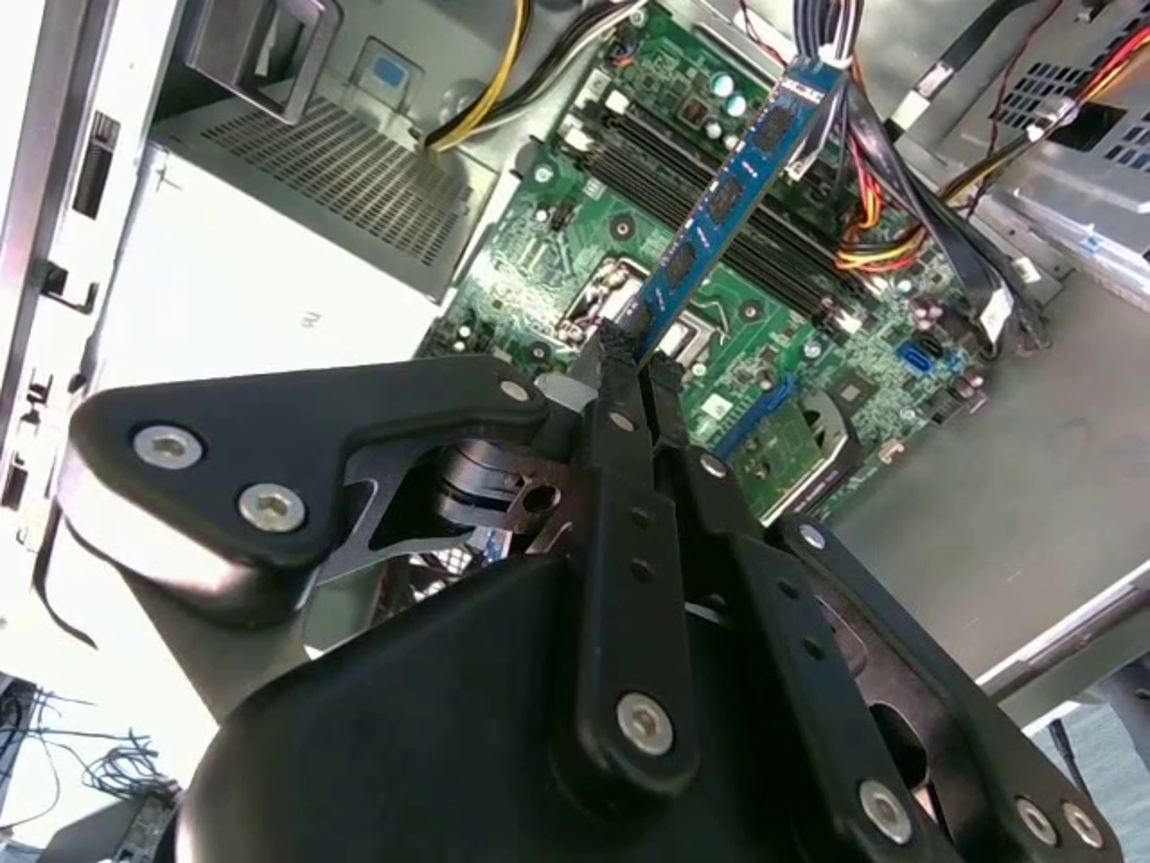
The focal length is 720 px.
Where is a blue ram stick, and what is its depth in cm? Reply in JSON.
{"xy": [768, 144], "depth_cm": 15.2}
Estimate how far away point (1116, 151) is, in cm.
21.9
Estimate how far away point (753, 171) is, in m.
0.153
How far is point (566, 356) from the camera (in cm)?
35.9
